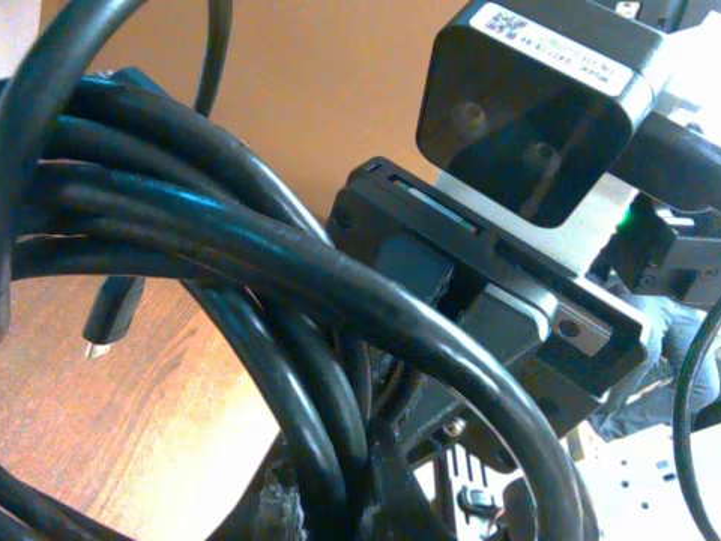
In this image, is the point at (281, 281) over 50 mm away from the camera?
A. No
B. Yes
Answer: B
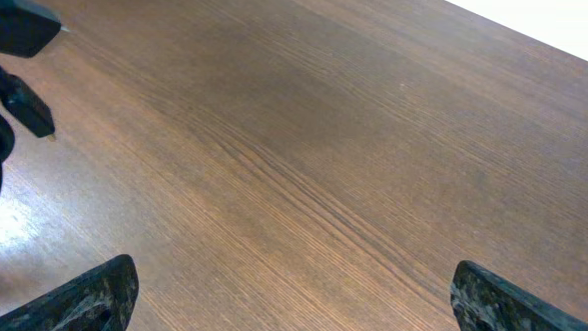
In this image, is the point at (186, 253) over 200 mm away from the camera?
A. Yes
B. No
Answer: A
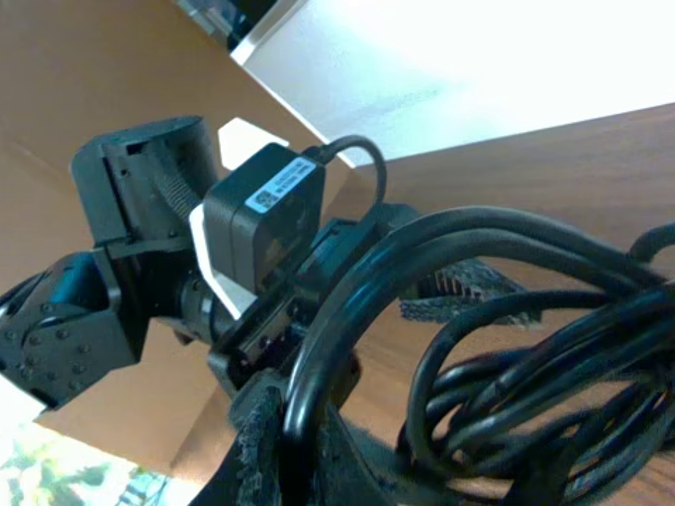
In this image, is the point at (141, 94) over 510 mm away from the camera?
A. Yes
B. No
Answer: A
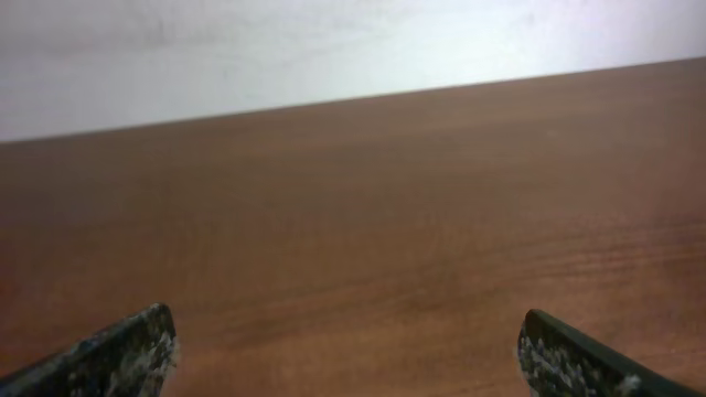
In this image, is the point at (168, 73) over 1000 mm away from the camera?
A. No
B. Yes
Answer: A
